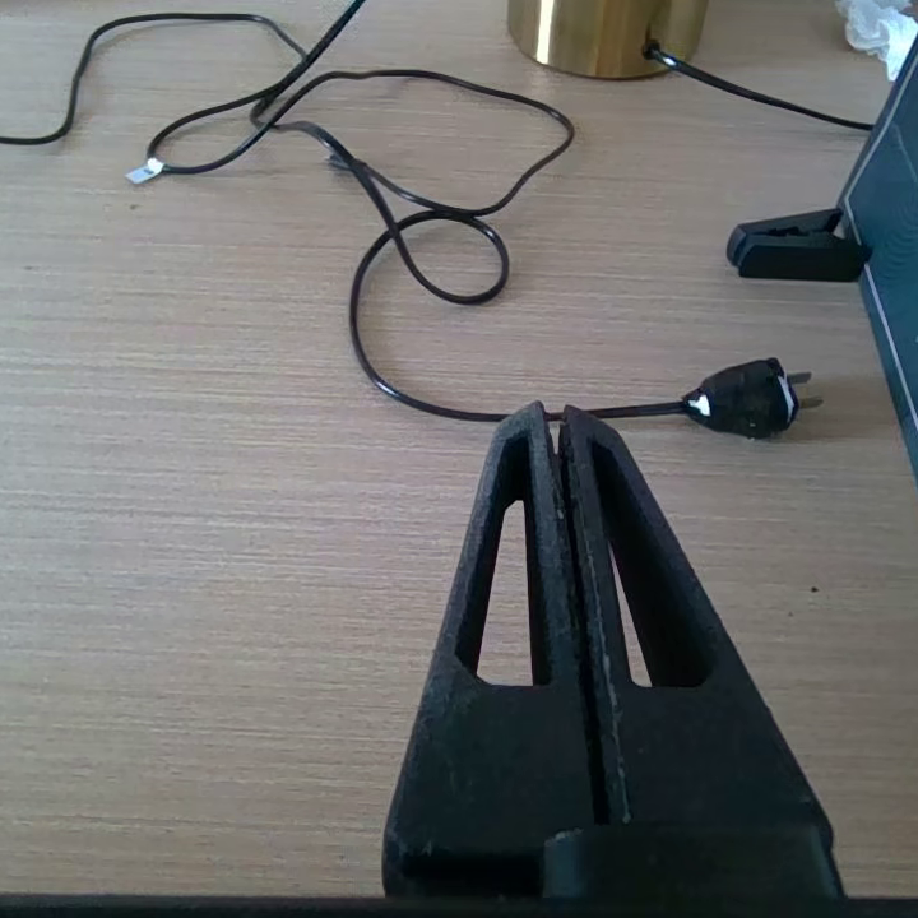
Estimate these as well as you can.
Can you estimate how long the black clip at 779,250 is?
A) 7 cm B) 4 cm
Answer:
A
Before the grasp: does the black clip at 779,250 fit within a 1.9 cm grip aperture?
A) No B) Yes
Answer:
A
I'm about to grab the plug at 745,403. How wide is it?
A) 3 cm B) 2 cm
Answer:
A
